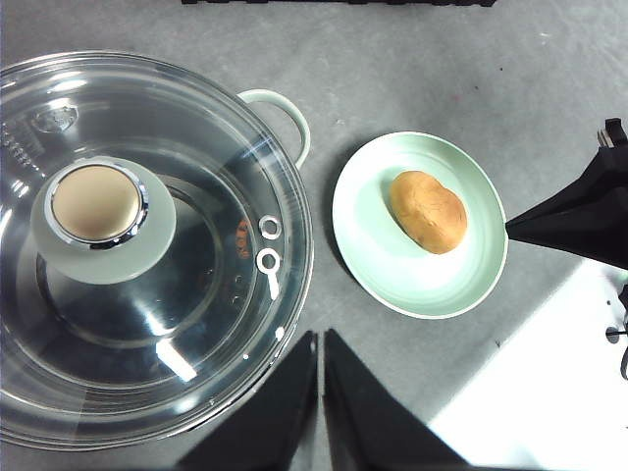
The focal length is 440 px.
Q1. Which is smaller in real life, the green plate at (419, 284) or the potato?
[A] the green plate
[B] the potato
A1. B

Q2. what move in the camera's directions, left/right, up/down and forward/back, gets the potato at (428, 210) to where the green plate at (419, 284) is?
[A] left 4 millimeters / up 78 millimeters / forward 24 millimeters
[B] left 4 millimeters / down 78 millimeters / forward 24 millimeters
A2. B

